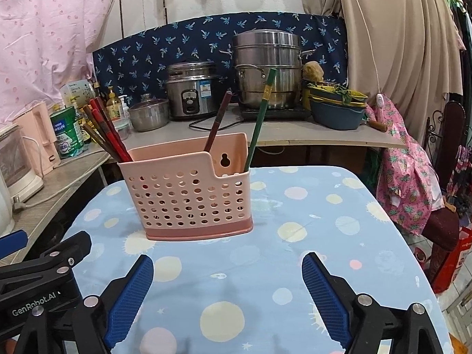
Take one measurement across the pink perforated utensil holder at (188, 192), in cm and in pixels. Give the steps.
Real size ≈ 15.9 cm
Edge pixels: (181, 140), (193, 239)
Apparent size = √((193 − 181)² + (239 − 140)²) = 100 px
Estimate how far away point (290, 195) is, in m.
0.412
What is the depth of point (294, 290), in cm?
24.3
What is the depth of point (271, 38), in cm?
57.4
